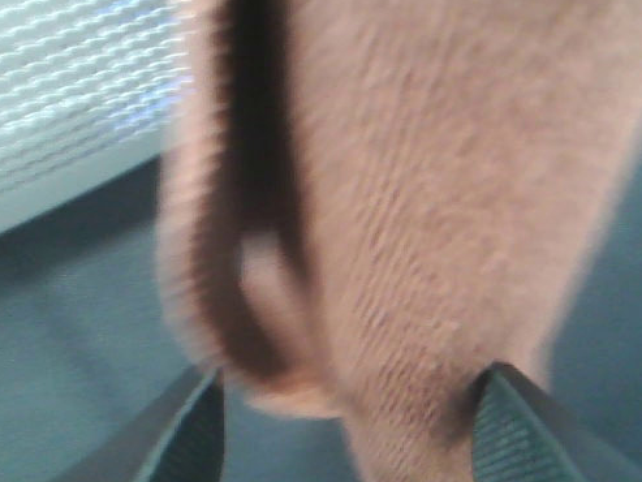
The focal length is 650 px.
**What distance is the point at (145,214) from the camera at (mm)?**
356 millimeters.

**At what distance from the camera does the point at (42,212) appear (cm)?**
36.3 centimeters.

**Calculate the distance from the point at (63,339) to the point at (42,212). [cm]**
8.4 centimeters.

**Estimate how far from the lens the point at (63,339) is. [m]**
0.315 meters.

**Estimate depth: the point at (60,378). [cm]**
30.2 centimeters.

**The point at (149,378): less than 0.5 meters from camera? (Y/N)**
Y.

